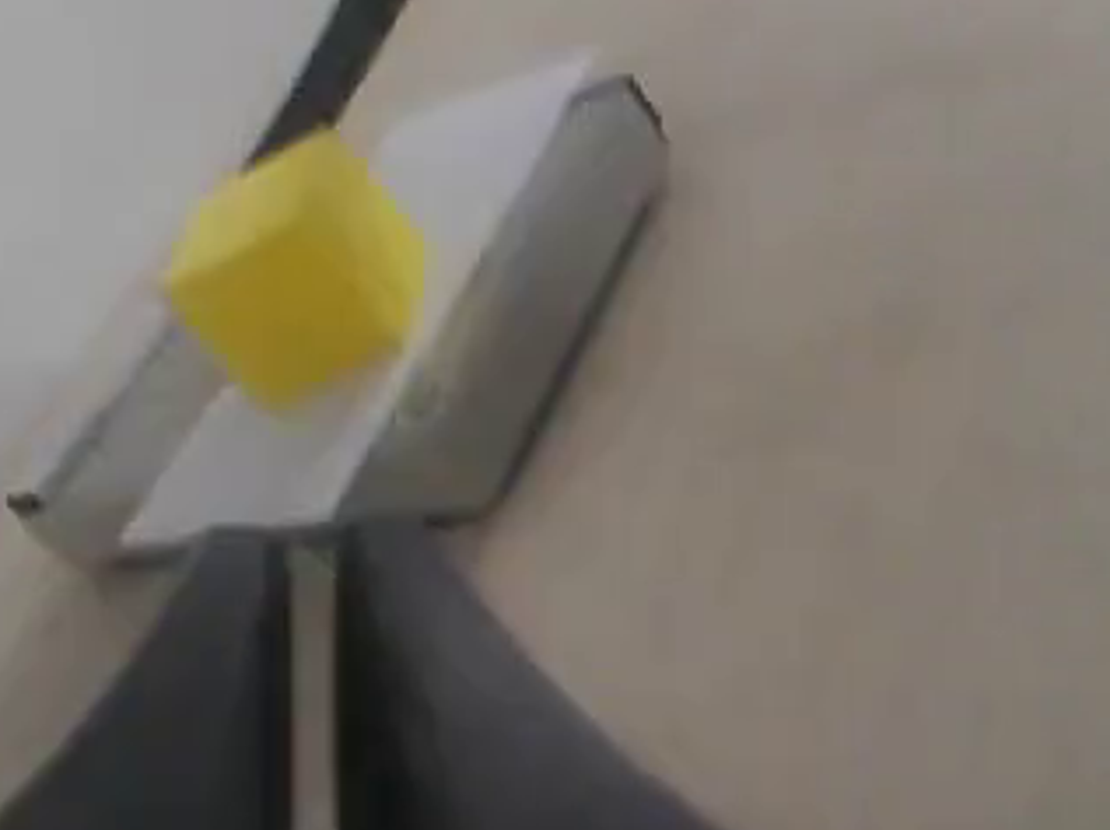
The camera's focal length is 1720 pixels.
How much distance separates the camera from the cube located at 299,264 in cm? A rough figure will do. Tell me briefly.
Maybe 55 centimeters.
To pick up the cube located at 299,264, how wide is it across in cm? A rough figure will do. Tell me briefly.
Somewhere near 8 centimeters.
